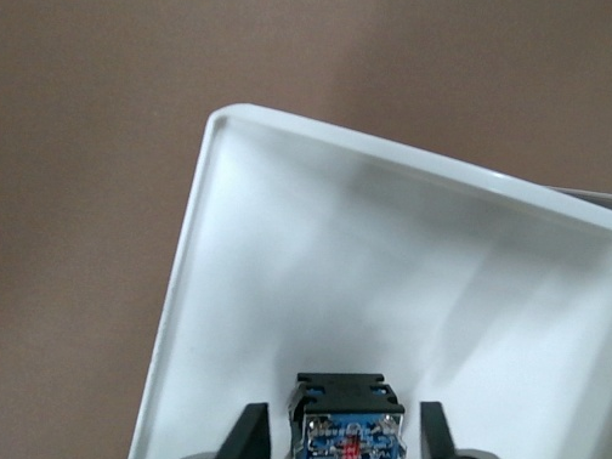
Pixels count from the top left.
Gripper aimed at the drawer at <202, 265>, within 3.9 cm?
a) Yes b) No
b) No
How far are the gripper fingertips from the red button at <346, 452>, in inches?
0.4 in
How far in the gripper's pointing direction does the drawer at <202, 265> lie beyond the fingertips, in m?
0.015 m
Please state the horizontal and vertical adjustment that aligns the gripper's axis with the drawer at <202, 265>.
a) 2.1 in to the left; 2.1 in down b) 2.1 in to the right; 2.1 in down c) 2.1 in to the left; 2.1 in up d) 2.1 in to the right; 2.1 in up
c) 2.1 in to the left; 2.1 in up
